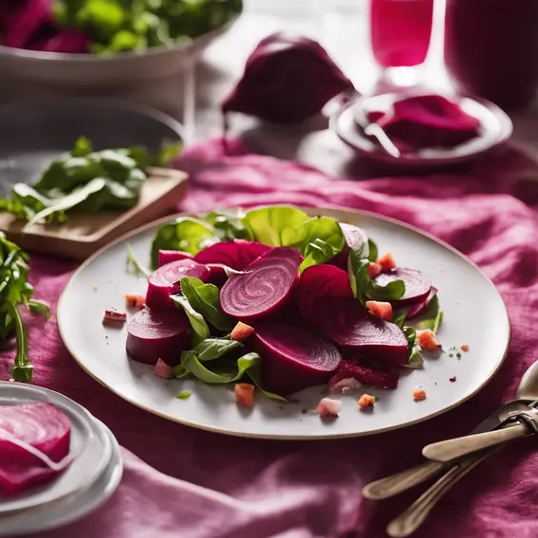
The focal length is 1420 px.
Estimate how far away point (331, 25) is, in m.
1.515
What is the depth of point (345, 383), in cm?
81.9
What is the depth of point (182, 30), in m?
1.304
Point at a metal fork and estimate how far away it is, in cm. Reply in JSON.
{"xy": [442, 489], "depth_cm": 76.9}
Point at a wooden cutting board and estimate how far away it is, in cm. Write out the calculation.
Position in the image: (98, 224)
Opposite edges: (19, 244), (186, 191)
Apparent size = sqrt((186 - 19)^2 + (244 - 191)^2) = 175 px
Physical size: about 12.5 cm
Distance from the camera = focal length * physical size / apparent size = 1420 * 12.5 / 175 = 101.4 cm
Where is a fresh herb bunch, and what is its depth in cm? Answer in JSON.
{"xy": [84, 183], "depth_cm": 105.8}
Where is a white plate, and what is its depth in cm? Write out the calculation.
Position in the image: (277, 417)
Opposite edges: (68, 349), (508, 341)
Apparent size = sqrt((508 - 68)^2 + (349 - 341)^2) = 440 px
Physical size: about 26.3 cm
Distance from the camera = focal length * physical size / apparent size = 1420 * 26.3 / 440 = 84.9 cm
